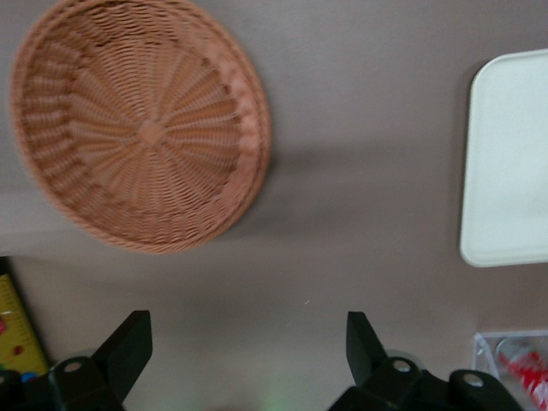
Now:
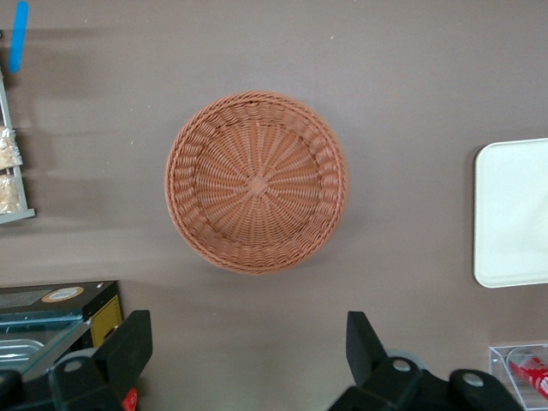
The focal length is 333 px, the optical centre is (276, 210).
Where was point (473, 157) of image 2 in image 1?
[470, 80]
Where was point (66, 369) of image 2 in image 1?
on the gripper
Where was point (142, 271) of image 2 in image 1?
[34, 246]
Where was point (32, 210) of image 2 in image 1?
out of view
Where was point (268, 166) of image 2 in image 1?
[164, 105]
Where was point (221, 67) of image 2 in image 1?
out of view
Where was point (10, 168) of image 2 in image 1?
out of view
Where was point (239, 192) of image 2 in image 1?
[128, 143]
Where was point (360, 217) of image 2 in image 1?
[302, 173]
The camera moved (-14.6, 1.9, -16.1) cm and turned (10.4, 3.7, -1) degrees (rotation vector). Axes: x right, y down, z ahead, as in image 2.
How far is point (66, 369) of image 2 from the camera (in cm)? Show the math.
Match in image 1: it moves with the camera, so can't triangulate
Depth ~ 10.3 cm
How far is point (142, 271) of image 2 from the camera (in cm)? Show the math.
Match in image 1: (34, 246)
Lens distortion: small
Corrected for the turn = (34, 246) rotated by (-10.4, -3.7, 1) degrees = (-12, 308)
Parallax in x = -12 - 142 = -154 px
Pixels from centre = -12 - 276 = -288 px
Depth = (focal length * move right - pixels from centre * move ahead) / parallax = (333 * (-14.6) - (-288) * (-16.1)) / (-154) = (-4861.8 - 4636.8) / (-154) = -9498.6 / (-154) = 61.7 cm
